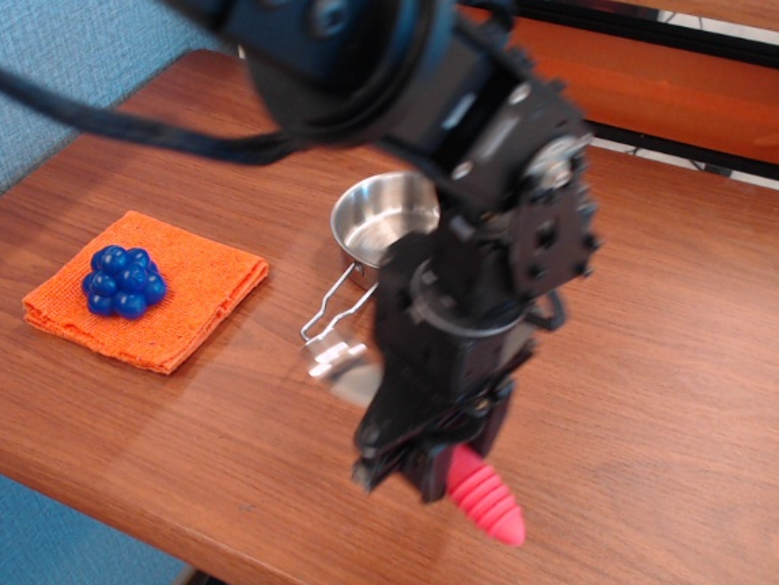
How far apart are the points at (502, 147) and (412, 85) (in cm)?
5.2
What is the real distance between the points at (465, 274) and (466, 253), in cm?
0.8
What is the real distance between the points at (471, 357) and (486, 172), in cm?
9.3
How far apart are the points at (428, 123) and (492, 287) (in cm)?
8.0
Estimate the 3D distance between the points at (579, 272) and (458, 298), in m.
0.041
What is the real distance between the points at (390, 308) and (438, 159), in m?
0.102
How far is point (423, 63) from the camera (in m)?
0.159
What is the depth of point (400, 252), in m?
0.296
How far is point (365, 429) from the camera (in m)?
0.296
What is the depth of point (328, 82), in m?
0.159
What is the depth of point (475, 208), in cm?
25.9
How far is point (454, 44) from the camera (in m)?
0.181
